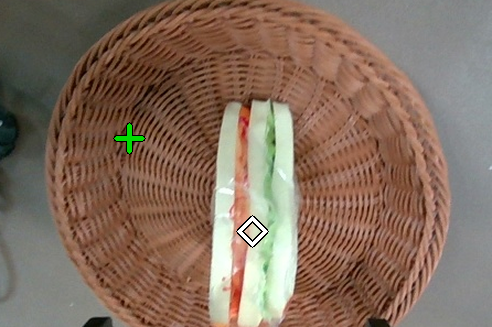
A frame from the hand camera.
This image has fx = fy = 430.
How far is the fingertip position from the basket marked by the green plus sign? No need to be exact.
23 cm
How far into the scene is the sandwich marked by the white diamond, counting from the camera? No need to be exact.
26 cm
